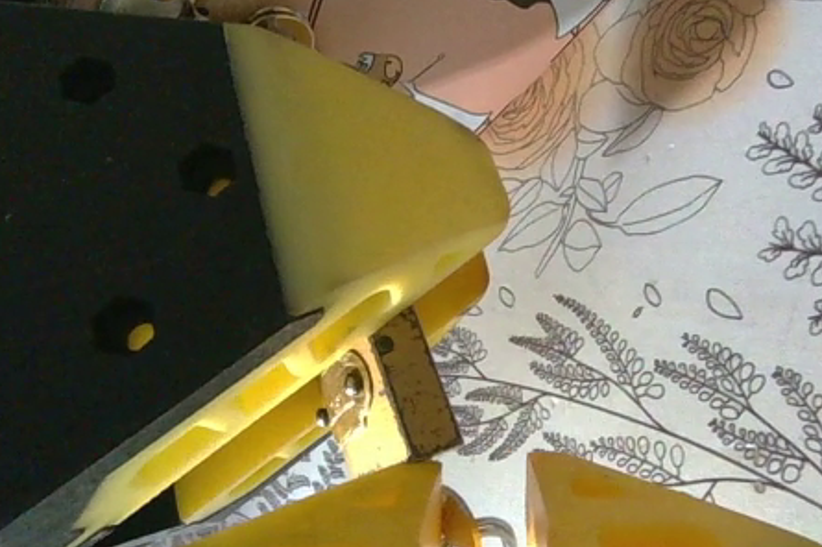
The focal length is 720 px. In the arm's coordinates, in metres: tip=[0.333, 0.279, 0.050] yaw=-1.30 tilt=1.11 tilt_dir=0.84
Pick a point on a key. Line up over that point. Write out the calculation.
Key: pixel (459, 534)
Where the gripper would land: (481, 490)
Offset right in the image ≈ -0.007 m
Offset up in the image ≈ -0.005 m
Image right, in the arm's axes = (cos(yaw), sin(yaw)) = (cos(-1.30), sin(-1.30)) = (0.267, -0.964)
Image up, in the arm's axes = (-sin(yaw), cos(yaw)) = (0.964, 0.267)
Move = offset right * image right + offset up * image up = -0.007 * (0.267, -0.964) + (-0.005) * (0.964, 0.267) = (-0.007, 0.005) m
Target = tip + move = (0.333, 0.279) + (-0.007, 0.005) = (0.326, 0.284) m
Length of the move = sqrt((-0.007)^2 + 0.005^2) = 0.009 m
Already lined up (within 0.02 m)? 0.009 < 0.02, so yes
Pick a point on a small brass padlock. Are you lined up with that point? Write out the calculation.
Small brass padlock: pixel (372, 401)
Where the gripper would land: (481, 490)
Offset right in the image ≈ -0.007 m
Offset up in the image ≈ 0.010 m
Image right, in the arm's axes = (cos(yaw), sin(yaw)) = (cos(-1.30), sin(-1.30)) = (0.267, -0.964)
Image up, in the arm's axes = (-sin(yaw), cos(yaw)) = (0.964, 0.267)
Move = offset right * image right + offset up * image up = -0.007 * (0.267, -0.964) + 0.010 * (0.964, 0.267) = (0.008, 0.009) m
Target = tip + move = (0.333, 0.279) + (0.008, 0.009) = (0.341, 0.288) m
Length of the move = sqrt(0.008^2 + 0.009^2) = 0.012 m
Lined up (within 0.02 m)? 0.012 < 0.02, so yes
